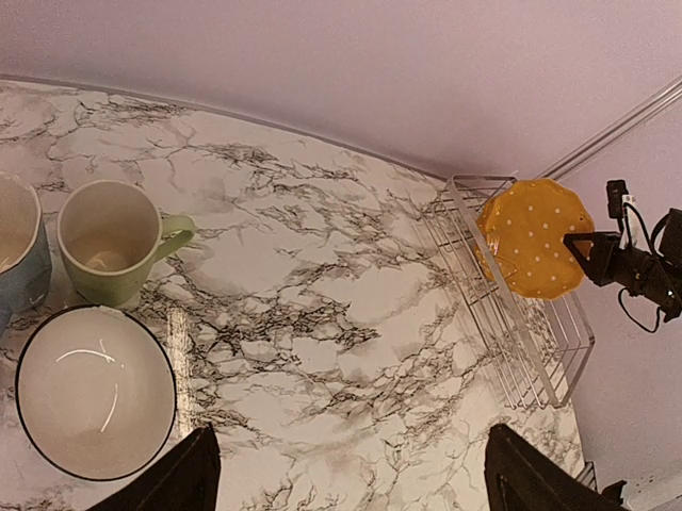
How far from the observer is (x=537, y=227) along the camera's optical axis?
0.535m

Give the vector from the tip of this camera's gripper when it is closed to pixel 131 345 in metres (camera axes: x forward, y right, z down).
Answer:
(0.123, -0.152, 0.005)

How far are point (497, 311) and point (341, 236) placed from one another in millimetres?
356

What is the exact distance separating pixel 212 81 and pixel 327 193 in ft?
0.771

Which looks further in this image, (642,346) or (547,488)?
(642,346)

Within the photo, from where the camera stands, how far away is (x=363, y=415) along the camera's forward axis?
0.387 meters

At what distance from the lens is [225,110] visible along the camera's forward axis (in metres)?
0.481

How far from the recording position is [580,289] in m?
0.750

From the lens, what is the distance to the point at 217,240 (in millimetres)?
380

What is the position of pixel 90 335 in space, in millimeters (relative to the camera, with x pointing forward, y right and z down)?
(198, -175, 49)

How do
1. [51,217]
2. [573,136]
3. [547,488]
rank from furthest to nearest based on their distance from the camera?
[573,136] > [51,217] > [547,488]

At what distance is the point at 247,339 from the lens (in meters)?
0.351

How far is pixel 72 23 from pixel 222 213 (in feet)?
1.055

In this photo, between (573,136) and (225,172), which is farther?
(573,136)

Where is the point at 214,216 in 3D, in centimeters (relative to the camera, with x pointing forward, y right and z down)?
(39.0, -15.2, -5.3)

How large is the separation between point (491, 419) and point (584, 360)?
0.271 meters

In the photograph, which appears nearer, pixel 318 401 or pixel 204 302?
pixel 204 302

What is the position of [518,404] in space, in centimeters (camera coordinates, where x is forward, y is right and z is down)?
(56.1, 30.5, 25.3)

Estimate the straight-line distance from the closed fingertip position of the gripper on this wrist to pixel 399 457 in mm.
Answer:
349

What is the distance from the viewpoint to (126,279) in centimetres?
22.4

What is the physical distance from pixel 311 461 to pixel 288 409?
60 millimetres

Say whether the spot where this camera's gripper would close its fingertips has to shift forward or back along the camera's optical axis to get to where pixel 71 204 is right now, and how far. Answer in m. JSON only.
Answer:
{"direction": "forward", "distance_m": 0.116}

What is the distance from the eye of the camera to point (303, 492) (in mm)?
306

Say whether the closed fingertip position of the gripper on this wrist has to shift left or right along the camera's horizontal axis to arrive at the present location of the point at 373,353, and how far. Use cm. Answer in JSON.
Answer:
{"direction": "right", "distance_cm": 3.1}

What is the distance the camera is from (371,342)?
0.440 m

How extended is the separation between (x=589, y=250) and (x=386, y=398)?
0.365 meters

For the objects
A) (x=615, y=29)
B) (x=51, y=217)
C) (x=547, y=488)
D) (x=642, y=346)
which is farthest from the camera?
(x=642, y=346)
